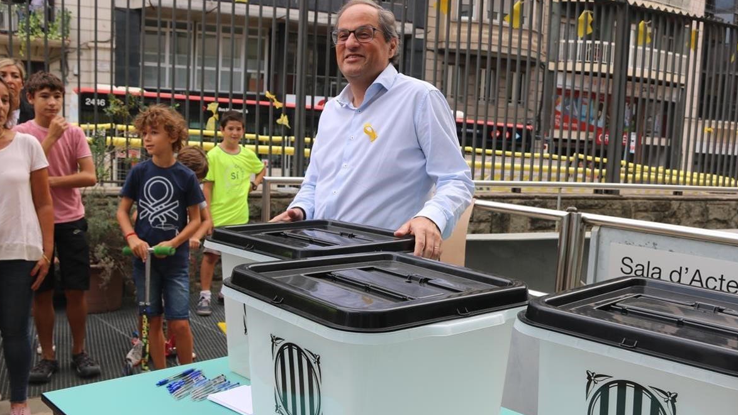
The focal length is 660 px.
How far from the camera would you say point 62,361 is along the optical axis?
3.96 metres

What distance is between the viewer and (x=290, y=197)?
5.60 meters

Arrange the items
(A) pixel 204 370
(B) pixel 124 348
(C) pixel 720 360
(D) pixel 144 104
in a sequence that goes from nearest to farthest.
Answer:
1. (C) pixel 720 360
2. (A) pixel 204 370
3. (B) pixel 124 348
4. (D) pixel 144 104

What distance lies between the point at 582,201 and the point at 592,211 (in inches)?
8.8

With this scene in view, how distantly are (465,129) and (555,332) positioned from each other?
17.4 feet

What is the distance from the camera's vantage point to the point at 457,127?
252 inches

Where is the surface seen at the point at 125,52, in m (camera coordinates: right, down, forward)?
(-1.86, -1.18, 5.07)

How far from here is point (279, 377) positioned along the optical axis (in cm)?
123

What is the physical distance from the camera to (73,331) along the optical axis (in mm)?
3756

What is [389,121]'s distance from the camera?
6.84 ft

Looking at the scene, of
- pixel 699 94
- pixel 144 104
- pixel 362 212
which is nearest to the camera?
pixel 362 212

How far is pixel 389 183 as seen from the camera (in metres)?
2.11

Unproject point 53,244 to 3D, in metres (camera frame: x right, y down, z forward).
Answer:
(-1.64, 0.19, 3.45)

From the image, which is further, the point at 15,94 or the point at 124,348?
the point at 124,348

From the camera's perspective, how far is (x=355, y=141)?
216 cm

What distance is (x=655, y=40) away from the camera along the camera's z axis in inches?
289

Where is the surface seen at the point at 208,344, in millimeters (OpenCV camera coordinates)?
(-1052, 902, 4359)

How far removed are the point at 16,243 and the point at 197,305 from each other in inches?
96.6

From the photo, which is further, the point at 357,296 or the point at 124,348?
the point at 124,348

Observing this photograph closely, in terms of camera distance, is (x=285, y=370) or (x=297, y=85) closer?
(x=285, y=370)

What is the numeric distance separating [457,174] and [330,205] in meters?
0.45

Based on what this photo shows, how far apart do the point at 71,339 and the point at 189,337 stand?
1.38m

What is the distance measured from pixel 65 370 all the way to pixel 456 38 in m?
4.50
